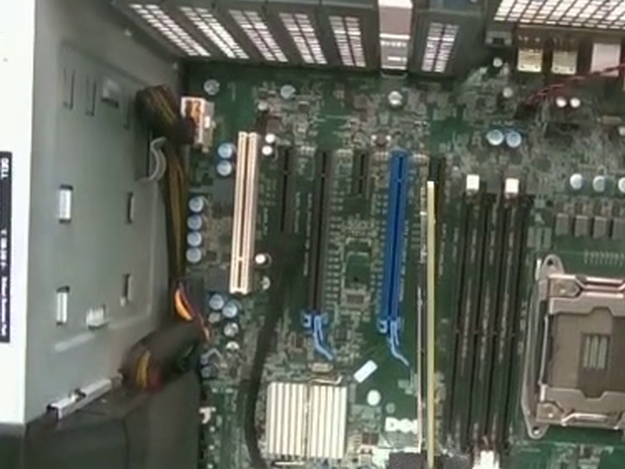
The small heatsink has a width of 4cm.
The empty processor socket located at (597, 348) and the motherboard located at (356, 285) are 14cm apart.
